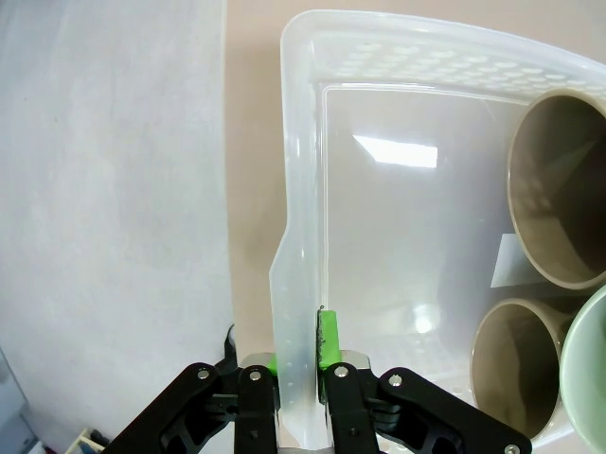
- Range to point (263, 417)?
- Around 85 millimeters.
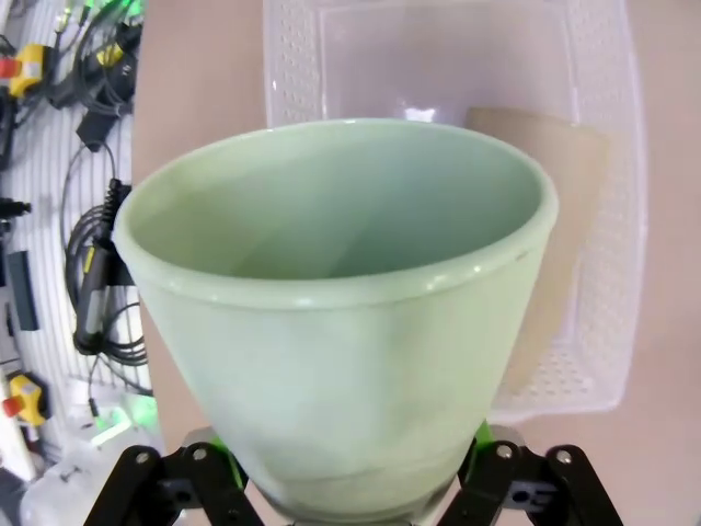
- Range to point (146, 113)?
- Around 311 millimeters.
